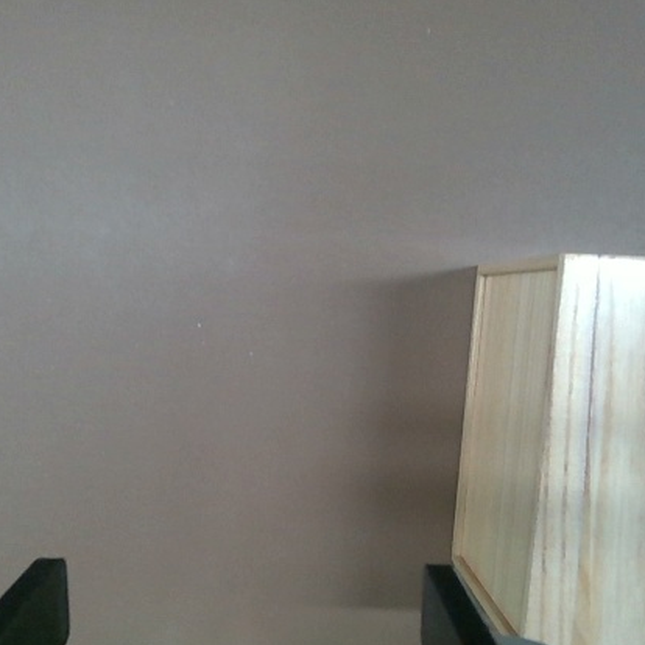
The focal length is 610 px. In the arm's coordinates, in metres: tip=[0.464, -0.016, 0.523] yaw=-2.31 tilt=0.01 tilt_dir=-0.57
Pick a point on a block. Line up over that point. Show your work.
Block: at (616, 536)
Where the gripper would land: (276, 390)
Gap right in the picture ~ 0.281 m
Gap up in the picture ~ -0.104 m
Picture right, in the arm's axes = (cos(yaw), sin(yaw)) = (cos(-2.31), sin(-2.31)) = (-0.674, -0.739)
Picture up, in the arm's axes = (-sin(yaw), cos(yaw)) = (0.739, -0.674)
Move = gap right * picture right + gap up * picture up = 0.281 * (-0.674, -0.739) + (-0.104) * (0.739, -0.674) = (-0.266, -0.138) m
Target = tip + move = (0.464, -0.016) + (-0.266, -0.138) = (0.198, -0.154) m
Distance to move = sqrt((-0.266)**2 + (-0.138)**2) = 0.300 m
Already lined up (within 0.02 m)? 0.300 >= 0.02, so no
